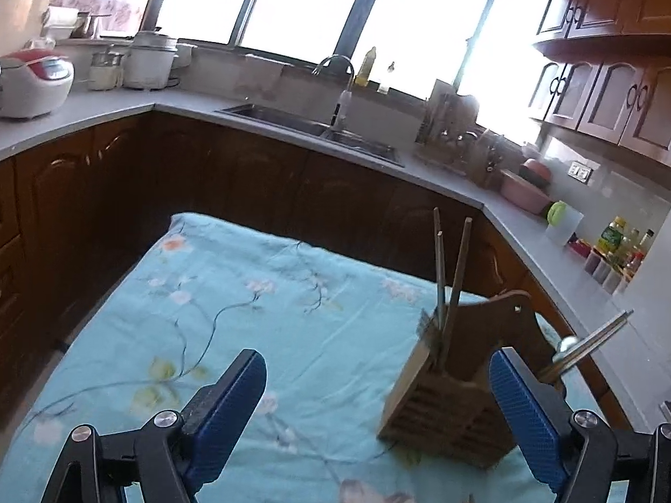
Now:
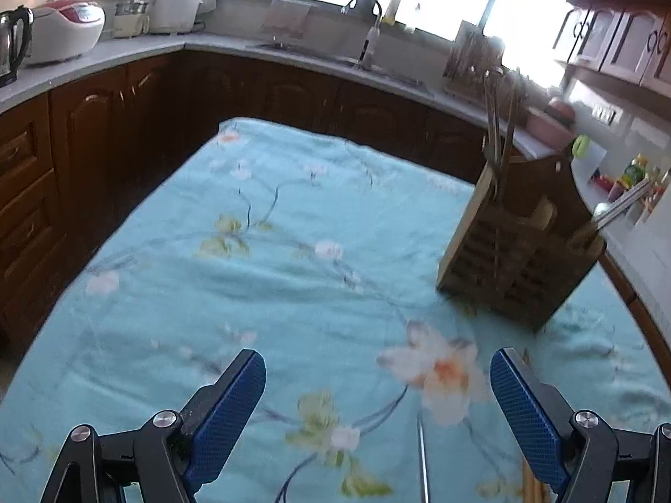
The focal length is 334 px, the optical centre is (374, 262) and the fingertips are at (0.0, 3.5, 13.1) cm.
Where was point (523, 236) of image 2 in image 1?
[468, 397]
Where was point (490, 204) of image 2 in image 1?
[430, 373]
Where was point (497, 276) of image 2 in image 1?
[442, 429]
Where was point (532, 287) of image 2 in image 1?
[479, 437]
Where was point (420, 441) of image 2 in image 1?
out of view
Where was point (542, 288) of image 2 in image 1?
[490, 438]
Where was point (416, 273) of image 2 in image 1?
[357, 420]
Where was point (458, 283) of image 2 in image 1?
[400, 434]
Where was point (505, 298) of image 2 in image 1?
[452, 445]
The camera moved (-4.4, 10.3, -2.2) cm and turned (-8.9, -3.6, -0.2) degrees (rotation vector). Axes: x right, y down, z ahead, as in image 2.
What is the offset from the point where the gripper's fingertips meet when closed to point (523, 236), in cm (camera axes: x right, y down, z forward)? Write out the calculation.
Same point in image 1: (468, 397)
Lens distortion: too large to triangulate
Estimated depth ≈ 30.0 cm
Right of the camera ≈ 14.4 cm
Down from the camera ≈ -2.6 cm
From the fingertips = (right, down, depth) - fingertips = (14.4, -2.6, 30.0) - (0.0, 3.5, 13.1) = (14.4, -6.1, 16.9) cm
Between the fingers? no
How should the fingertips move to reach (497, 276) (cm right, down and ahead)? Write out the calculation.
Same point in image 1: (442, 429)
Lens distortion: too large to triangulate
Estimated depth ≈ 33.2 cm
Right of the camera ≈ 12.9 cm
Down from the camera ≈ 1.4 cm
From the fingertips = (right, down, depth) - fingertips = (12.9, 1.4, 33.2) - (0.0, 3.5, 13.1) = (12.9, -2.1, 20.1) cm
Between the fingers? no
